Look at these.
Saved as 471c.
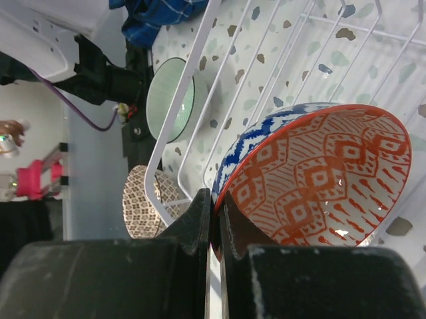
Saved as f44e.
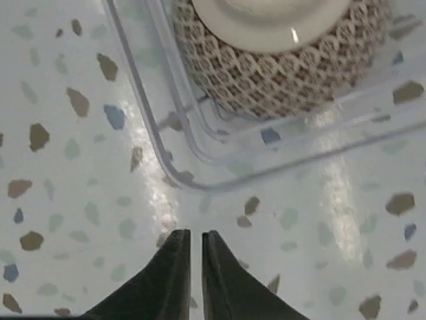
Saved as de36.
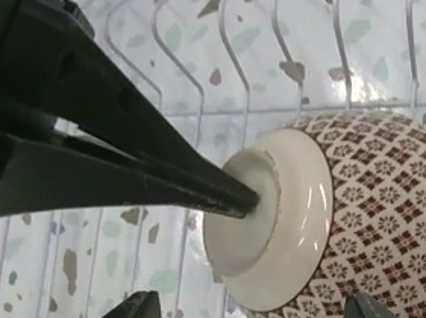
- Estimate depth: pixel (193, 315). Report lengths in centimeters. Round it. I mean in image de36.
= 35
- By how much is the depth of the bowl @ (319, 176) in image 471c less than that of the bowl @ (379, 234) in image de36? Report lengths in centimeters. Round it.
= 4
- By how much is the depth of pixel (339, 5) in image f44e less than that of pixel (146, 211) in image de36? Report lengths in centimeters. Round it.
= 18
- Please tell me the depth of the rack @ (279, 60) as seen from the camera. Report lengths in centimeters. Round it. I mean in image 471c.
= 29
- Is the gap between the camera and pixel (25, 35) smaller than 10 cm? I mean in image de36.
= No.
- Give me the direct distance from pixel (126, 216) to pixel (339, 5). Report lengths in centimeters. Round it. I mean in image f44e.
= 20
